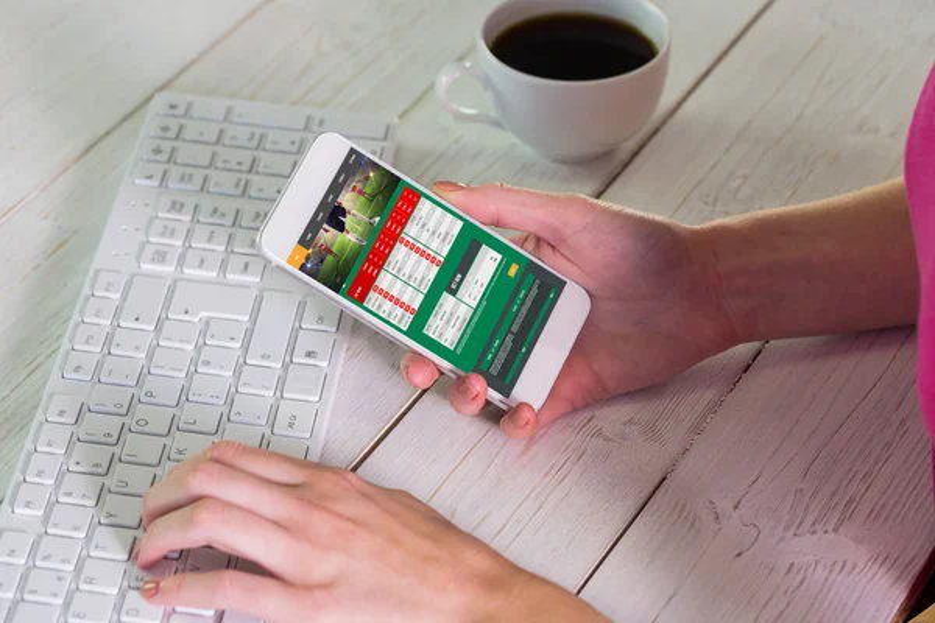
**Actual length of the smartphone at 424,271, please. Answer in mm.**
Looks like 133 millimetres.

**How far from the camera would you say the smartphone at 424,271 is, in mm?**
Roughly 704 millimetres from the viewpoint.

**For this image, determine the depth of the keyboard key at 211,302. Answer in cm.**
The depth is 72.8 centimetres.

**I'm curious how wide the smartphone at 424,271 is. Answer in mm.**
About 58 millimetres, judging by the image.

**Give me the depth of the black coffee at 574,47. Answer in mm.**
The depth is 783 millimetres.

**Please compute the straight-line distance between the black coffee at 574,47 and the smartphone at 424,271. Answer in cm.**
Best guess: 14.6 centimetres.

